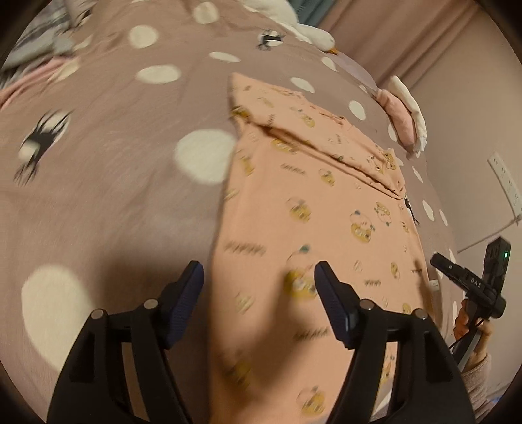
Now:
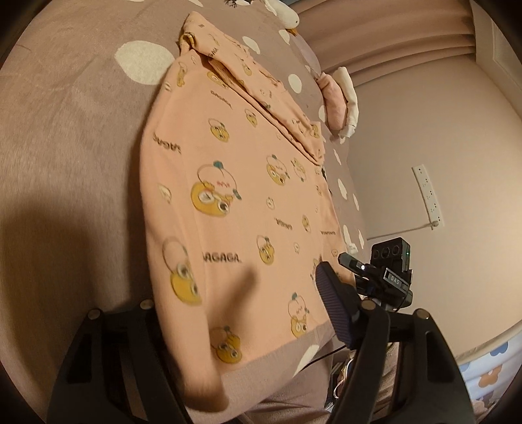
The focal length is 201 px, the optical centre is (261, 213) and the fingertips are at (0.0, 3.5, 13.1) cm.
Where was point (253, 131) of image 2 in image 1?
[332, 191]
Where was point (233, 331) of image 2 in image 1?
[321, 388]
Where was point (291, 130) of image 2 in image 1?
[368, 172]
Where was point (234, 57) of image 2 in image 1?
[291, 114]
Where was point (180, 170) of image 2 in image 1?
[268, 271]
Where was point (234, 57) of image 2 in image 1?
[291, 113]
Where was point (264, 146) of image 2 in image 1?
[346, 205]
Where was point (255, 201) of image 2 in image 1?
[344, 272]
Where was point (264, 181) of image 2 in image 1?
[350, 246]
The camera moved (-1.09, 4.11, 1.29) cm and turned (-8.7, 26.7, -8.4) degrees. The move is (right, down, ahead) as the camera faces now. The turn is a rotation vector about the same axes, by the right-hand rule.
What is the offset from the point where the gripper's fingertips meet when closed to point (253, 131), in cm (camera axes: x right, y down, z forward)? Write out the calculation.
Match in image 1: (332, 191)
Lens distortion: too large to triangulate
Depth ≈ 22.2 cm
Right of the camera ≈ -0.9 cm
Down from the camera ≈ -9.7 cm
Offset = (right, down, depth) - fingertips = (-0.9, -9.7, 22.2) - (0.0, 3.5, 13.1) = (-0.9, -13.2, 9.1) cm
Between the fingers? no
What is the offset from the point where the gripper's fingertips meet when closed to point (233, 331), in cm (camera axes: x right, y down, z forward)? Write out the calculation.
Match in image 1: (321, 388)
Lens distortion: too large to triangulate
Depth ≈ 11.1 cm
Right of the camera ≈ -1.8 cm
Down from the camera ≈ 7.4 cm
Offset = (right, down, depth) - fingertips = (-1.8, 7.4, 11.1) - (0.0, 3.5, 13.1) = (-1.8, 3.9, -2.0) cm
Between the fingers? no
